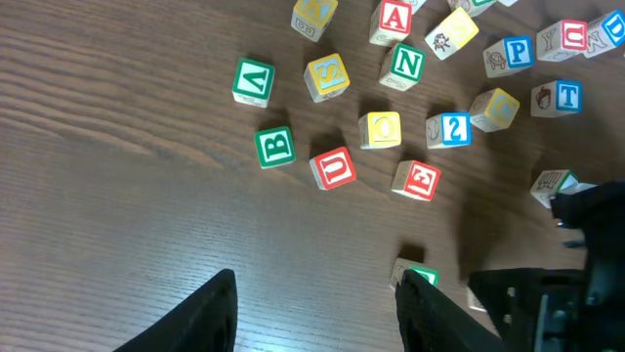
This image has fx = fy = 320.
Horizontal alignment with the wooden cube at pixel (252, 84) requires moving which way, left or right?
=> Left.
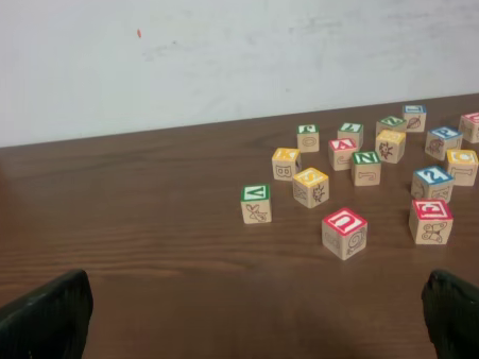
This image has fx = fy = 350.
Horizontal alignment with the wooden cube at pixel (344, 225) requires moving which way, left or right?
=> Right.
